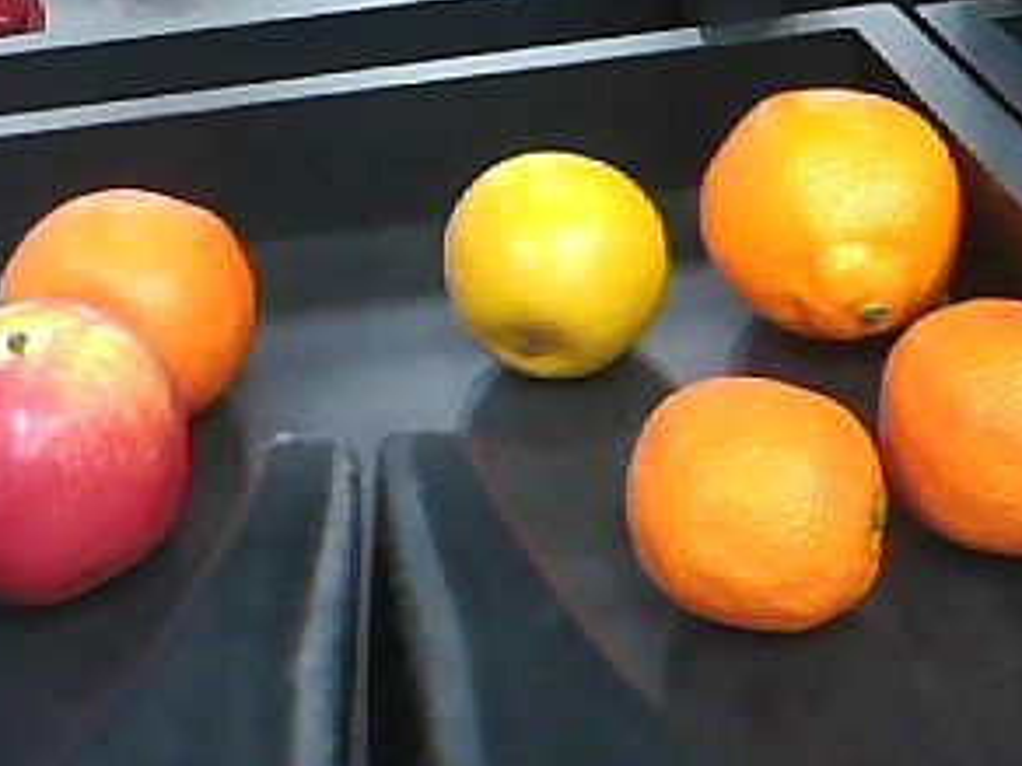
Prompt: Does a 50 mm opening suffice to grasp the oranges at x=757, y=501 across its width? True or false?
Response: false

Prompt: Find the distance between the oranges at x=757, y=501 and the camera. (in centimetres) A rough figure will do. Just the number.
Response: 48

